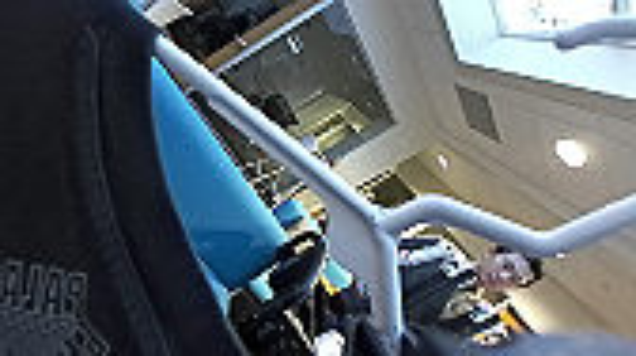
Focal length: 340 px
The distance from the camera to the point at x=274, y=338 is 105 cm.
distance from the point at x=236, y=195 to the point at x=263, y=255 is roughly 31 cm
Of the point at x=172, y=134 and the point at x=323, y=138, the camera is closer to the point at x=172, y=134.
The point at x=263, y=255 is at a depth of 153 cm.
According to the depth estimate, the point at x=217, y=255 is 146 cm from the camera.
